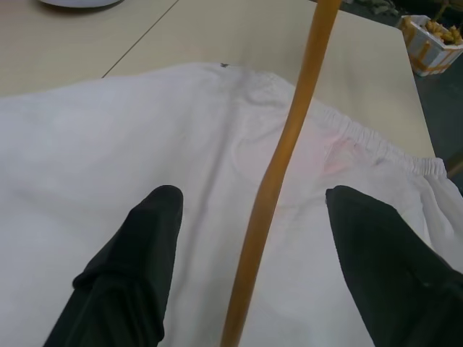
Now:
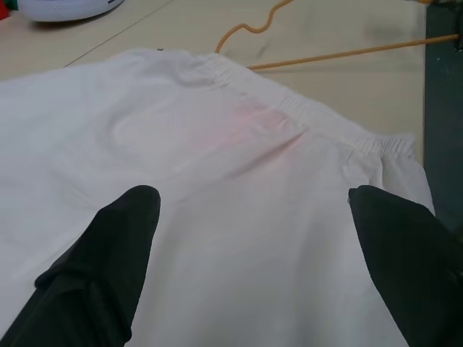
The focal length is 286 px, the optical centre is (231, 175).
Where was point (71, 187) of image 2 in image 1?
[206, 217]
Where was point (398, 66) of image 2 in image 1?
[403, 90]
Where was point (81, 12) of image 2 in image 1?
[99, 0]
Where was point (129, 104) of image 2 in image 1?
[216, 125]
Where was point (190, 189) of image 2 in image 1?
[310, 213]
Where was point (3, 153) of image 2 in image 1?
[112, 181]
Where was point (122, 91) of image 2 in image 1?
[202, 109]
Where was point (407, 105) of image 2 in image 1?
[421, 128]
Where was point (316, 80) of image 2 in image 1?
[352, 102]
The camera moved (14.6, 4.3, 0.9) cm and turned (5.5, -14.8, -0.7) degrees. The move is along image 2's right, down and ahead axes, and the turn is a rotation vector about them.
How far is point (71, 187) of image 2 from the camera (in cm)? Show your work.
Match in image 1: (206, 217)
Lens distortion: small
Without the rotation = (206, 217) rotated by (-5.5, 14.8, 0.7) degrees = (280, 246)
Parallax in x = 280 - 71 = 209 px
Pixels from centre = 280 - 231 = 49 px
Depth = (focal length * move right - pixels from centre * move ahead) / parallax = (286 * 14.6 - 49 * 0.9) / 209 = (4175.6 - 44.1) / 209 = 4131.5 / 209 = 19.8 cm
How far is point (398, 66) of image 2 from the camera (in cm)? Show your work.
Match in image 1: (403, 90)
Lens distortion: small
Without the rotation = (403, 90) rotated by (-5.5, 14.8, 0.7) degrees = (519, 107)
Parallax in x = 519 - 398 = 121 px
Pixels from centre = 519 - 231 = 288 px
Depth = (focal length * move right - pixels from centre * move ahead) / parallax = (286 * 14.6 - 288 * 0.9) / 121 = (4175.6 - 259.2) / 121 = 3916.4 / 121 = 32.4 cm
